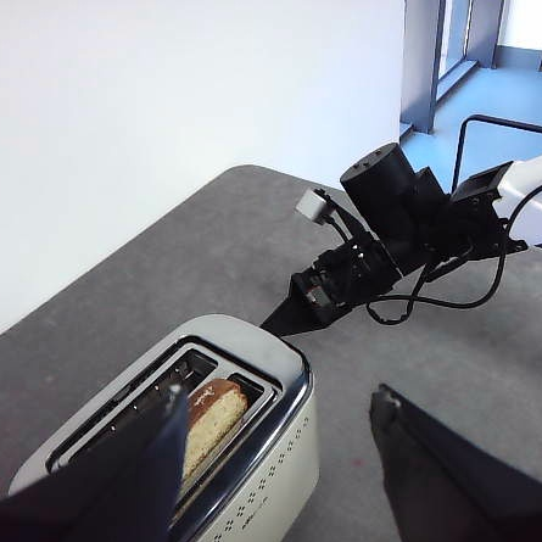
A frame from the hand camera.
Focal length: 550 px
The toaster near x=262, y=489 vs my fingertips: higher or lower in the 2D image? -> Lower
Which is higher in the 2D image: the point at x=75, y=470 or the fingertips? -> The fingertips
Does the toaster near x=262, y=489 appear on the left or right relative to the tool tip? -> Left
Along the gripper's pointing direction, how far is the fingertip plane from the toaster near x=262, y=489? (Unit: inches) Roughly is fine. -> Approximately 10 in
